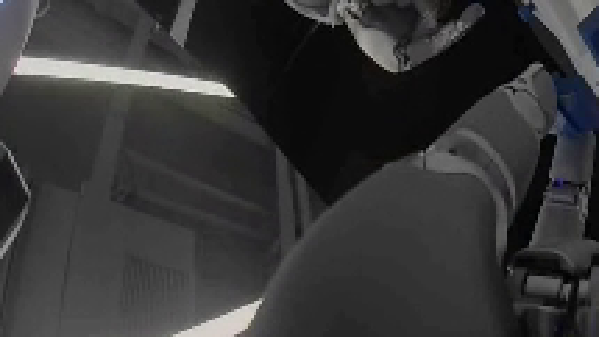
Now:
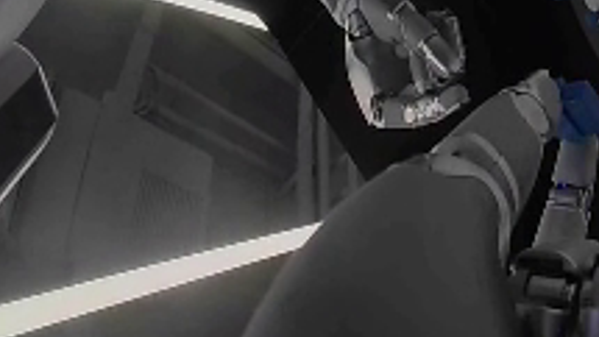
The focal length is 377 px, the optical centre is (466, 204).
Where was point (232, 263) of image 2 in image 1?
[224, 334]
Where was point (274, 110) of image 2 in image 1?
[251, 176]
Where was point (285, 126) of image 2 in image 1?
[264, 190]
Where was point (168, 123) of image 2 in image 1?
[147, 205]
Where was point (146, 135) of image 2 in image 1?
[126, 219]
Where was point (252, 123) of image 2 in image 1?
[230, 193]
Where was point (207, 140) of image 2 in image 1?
[187, 216]
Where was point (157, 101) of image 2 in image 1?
[134, 185]
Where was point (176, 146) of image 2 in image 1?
[157, 226]
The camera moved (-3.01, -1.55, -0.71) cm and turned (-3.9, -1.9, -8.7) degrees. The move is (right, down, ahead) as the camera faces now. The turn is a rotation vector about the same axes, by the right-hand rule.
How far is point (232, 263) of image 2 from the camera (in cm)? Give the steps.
Same point in image 1: (224, 334)
Lens distortion: too large to triangulate
Depth ~ 169.3 cm
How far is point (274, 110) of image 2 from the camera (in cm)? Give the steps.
Same point in image 1: (251, 176)
Lens distortion: too large to triangulate
Depth ~ 304.6 cm
